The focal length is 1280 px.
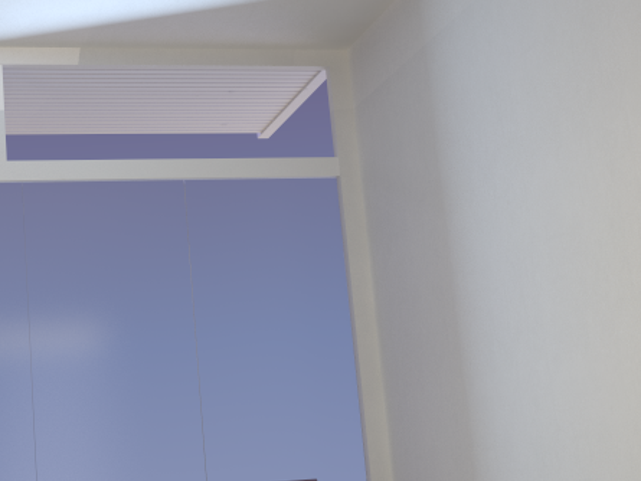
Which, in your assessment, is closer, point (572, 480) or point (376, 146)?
point (572, 480)

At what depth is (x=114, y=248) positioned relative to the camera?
7.61 m

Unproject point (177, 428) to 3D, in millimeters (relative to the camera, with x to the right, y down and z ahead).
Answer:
(-842, 1110, 7501)

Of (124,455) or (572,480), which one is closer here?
(572,480)

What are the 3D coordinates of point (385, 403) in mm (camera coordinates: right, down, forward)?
(390, 999, 7888)

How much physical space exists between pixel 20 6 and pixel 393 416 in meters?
3.26

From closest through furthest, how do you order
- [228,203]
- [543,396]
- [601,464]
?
[601,464] → [543,396] → [228,203]

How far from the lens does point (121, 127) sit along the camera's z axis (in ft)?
30.3

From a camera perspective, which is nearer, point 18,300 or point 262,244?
point 18,300

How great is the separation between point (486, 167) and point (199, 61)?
229 cm

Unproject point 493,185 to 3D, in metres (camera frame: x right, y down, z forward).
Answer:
(0.85, -0.28, 6.47)

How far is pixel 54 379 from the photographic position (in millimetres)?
7325

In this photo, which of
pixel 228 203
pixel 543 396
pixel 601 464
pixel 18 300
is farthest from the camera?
pixel 228 203

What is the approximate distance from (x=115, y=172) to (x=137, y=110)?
1.28 m

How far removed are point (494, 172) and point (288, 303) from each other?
1923 mm

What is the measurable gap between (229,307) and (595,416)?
2759 millimetres

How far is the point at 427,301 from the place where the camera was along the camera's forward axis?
7.26 meters

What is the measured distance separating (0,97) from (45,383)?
5.73 feet

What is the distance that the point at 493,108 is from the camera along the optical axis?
6.45 m

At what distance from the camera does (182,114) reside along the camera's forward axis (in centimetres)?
906

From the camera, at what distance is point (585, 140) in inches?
223

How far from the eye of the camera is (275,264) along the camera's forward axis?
7.92 meters

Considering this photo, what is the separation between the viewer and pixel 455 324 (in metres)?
6.92
